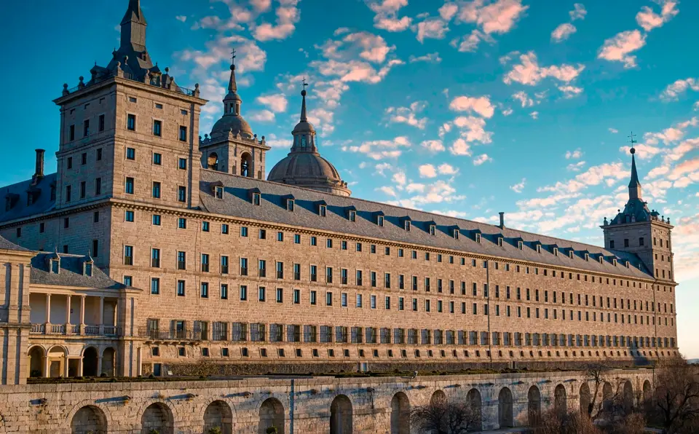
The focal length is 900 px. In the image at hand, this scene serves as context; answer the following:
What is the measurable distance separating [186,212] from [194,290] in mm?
6370

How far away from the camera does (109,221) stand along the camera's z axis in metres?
68.6

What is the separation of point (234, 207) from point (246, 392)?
28818 mm

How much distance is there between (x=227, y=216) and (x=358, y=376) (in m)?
21.2

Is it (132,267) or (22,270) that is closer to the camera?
(22,270)

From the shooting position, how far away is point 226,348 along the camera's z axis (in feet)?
247

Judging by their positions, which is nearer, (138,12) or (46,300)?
(46,300)

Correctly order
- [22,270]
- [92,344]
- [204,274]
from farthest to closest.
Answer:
[204,274]
[92,344]
[22,270]

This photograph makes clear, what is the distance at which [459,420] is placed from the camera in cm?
6388

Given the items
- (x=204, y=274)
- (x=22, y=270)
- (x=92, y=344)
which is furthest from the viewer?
(x=204, y=274)

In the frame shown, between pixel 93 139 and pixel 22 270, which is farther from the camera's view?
pixel 93 139

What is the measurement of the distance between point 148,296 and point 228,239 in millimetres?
10107

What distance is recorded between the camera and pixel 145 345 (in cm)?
6794

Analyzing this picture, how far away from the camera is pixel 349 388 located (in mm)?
59781

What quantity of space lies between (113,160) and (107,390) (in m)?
27.0

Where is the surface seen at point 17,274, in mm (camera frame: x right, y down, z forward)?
(-19015, 3270, 51594)

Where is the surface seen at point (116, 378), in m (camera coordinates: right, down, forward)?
(-13.29, 9.22, 51.53)

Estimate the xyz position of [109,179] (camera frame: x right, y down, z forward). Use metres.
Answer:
(-18.49, -2.89, 69.50)

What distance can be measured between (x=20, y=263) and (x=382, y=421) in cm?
2619

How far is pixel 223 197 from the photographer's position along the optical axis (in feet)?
260

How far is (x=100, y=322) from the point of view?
63.6m

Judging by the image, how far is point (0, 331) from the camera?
50.4 metres

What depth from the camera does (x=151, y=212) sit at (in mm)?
71250
